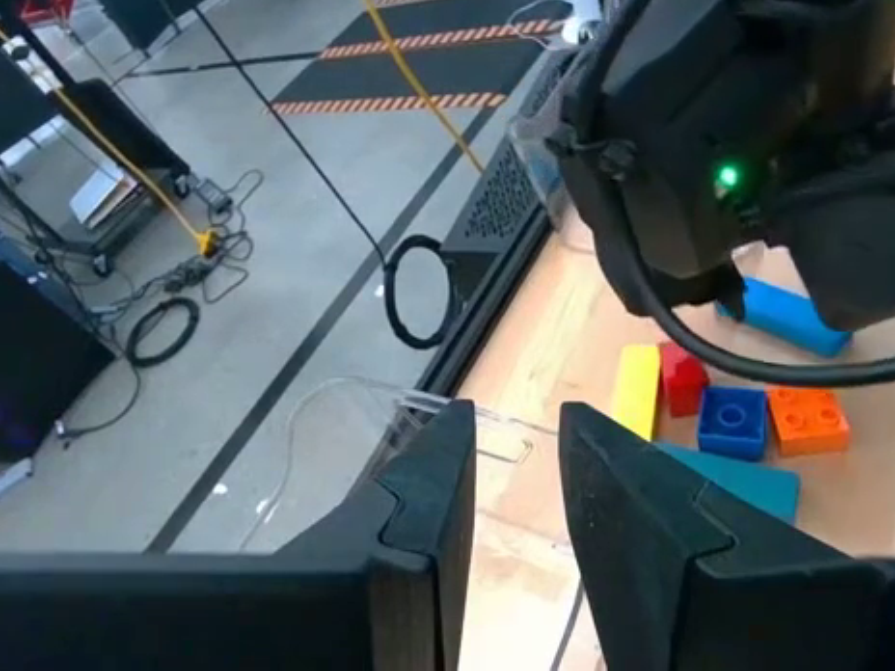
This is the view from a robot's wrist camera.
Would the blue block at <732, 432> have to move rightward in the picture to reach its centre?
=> no
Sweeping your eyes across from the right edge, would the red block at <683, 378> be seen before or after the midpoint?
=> before
